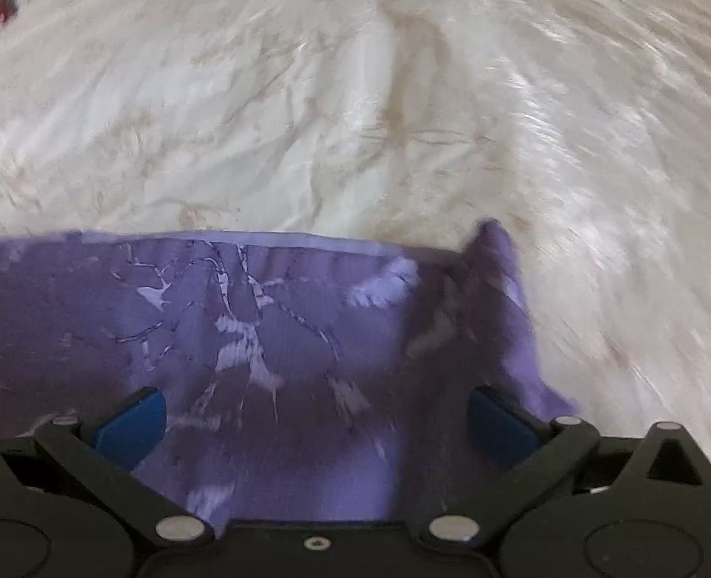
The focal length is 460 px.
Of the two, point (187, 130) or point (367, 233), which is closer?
point (367, 233)

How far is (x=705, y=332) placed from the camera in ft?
0.57

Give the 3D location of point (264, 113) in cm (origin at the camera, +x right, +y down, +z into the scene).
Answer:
(-6.4, -12.7, 31.3)

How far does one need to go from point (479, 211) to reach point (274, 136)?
0.15 meters

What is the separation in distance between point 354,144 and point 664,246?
7.66 inches

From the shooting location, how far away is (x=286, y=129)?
0.987ft

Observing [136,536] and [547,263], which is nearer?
[136,536]

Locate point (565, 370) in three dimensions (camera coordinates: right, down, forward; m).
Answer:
(0.088, 0.034, 0.177)

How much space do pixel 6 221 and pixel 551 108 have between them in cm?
41.3

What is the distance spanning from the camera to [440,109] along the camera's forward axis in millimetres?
292

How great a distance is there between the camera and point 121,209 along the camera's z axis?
0.884ft

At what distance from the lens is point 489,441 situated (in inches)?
4.57

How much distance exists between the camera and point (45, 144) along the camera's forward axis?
33.7cm

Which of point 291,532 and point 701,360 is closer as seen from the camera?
point 291,532

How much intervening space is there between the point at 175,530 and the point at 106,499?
0.050 feet

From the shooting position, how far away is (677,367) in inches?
6.63

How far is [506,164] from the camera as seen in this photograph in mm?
254
